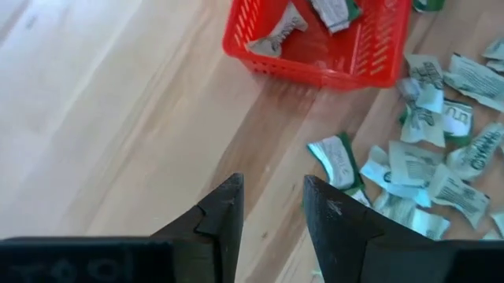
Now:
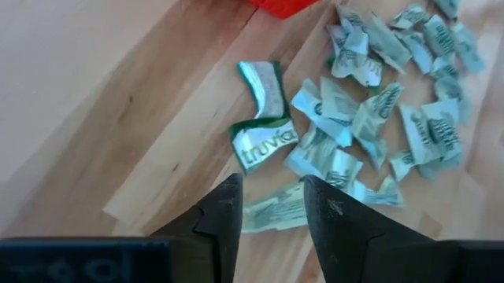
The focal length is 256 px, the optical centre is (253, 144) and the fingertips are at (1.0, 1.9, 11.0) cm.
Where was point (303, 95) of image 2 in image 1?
[370, 166]
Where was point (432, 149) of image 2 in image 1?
out of view
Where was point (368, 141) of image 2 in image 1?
[452, 201]
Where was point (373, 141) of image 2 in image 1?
[460, 199]
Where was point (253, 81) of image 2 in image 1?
[322, 158]
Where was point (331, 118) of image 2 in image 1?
[402, 184]
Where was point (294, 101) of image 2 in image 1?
[363, 171]
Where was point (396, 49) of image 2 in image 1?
[494, 85]
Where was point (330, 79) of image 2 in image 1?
[400, 143]
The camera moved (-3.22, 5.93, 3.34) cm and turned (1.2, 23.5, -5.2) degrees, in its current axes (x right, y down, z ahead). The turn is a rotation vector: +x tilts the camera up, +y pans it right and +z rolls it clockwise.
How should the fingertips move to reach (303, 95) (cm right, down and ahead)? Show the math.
Match in image 1: (370, 166)
Lens distortion: small
With the camera's turn undone = (370, 166) rotated by (-1.2, -23.5, 5.2) degrees = (256, 174)
Parallax in y = 174 − 95 = 79 px
Pixels from centre = 174 − 144 = 30 px
Depth = (focal length × move down − pixels from centre × move ahead) / parallax = (256 × 5.93 − 30 × 3.34) / 79 = (1518.08 − 100.2) / 79 = 1417.88 / 79 = 17.9 cm
Right of the camera = (x − centre x) × depth / focal length = (303 − 253) × 17.9 / 256 = 3.5 cm
Down from the camera = (y − centre y) × depth / focal length = (95 − 144) × 17.9 / 256 = -3.4 cm
Offset = (right, down, depth) − fingertips = (3.5, -3.4, 17.9) − (1.0, 1.9, 11.0) = (2.5, -5.3, 6.9) cm
Would the fingertips close on that exact spot? no
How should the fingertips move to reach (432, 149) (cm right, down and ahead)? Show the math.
Match in image 1: out of view, so can't triangulate
Depth ≈ 22.7 cm
Right of the camera ≈ 16.1 cm
Down from the camera ≈ 0.5 cm
Offset = (right, down, depth) − fingertips = (16.1, 0.5, 22.7) − (1.0, 1.9, 11.0) = (15.1, -1.4, 11.7) cm
Would the fingertips close on that exact spot? no
